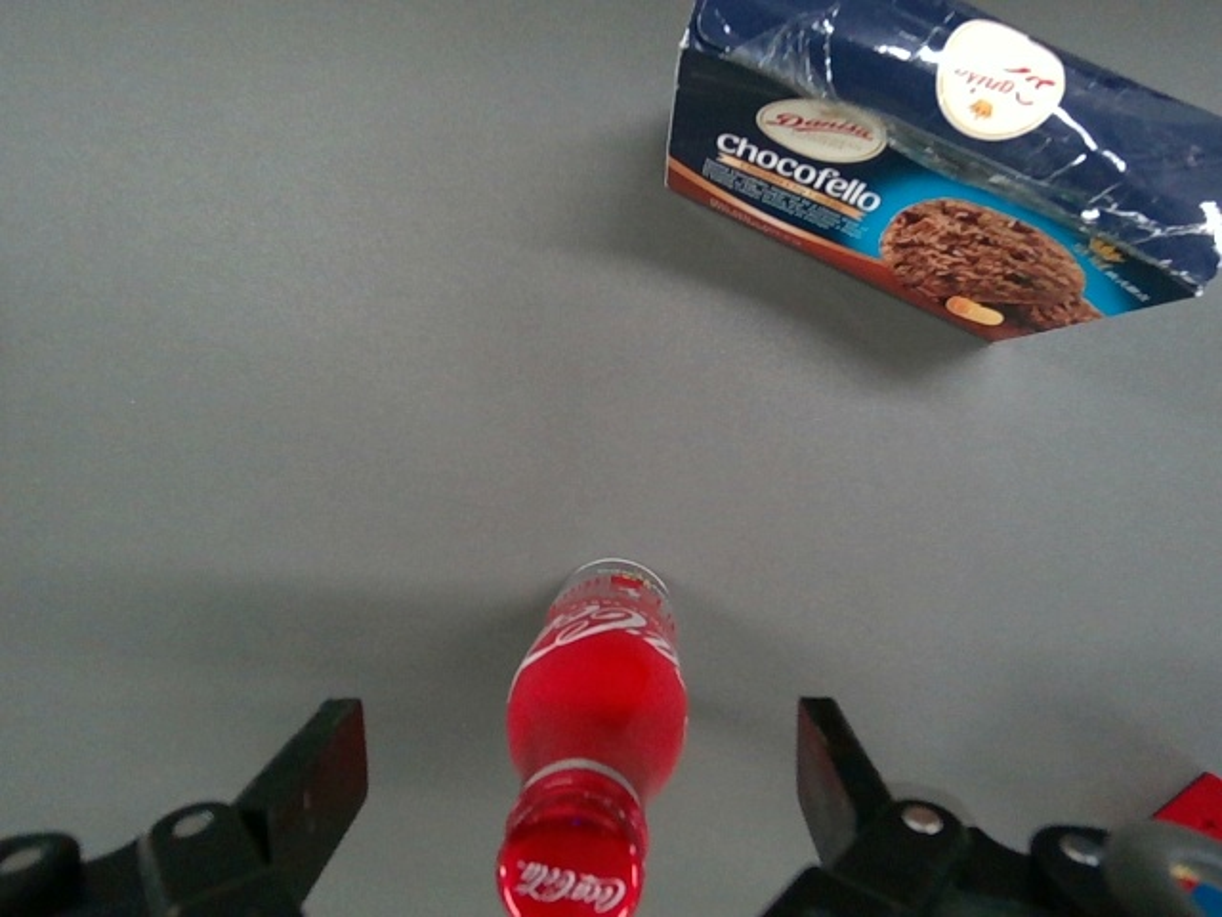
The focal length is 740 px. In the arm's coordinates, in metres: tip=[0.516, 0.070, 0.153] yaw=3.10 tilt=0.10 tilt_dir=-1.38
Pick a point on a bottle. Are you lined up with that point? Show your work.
Bottle: at (596, 711)
Spot straight below the gripper: (593, 636)
Error right in the picture ~ 0.003 m
Error up in the picture ~ -0.013 m
Picture right, in the arm's axes = (cos(yaw), sin(yaw)) = (cos(3.10), sin(3.10)) = (-0.999, 0.042)
Picture up, in the arm's axes = (-sin(yaw), cos(yaw)) = (-0.042, -0.999)
Move = error right * picture right + error up * picture up = 0.003 * (-0.999, 0.042) + (-0.013) * (-0.042, -0.999) = (-0.002, 0.013) m
New position = tip + move = (0.516, 0.070) + (-0.002, 0.013) = (0.514, 0.083) m
Length of the move = sqrt((-0.002)**2 + 0.013**2) = 0.013 m
Lined up (within 0.02 m)? 0.013 < 0.02, so yes
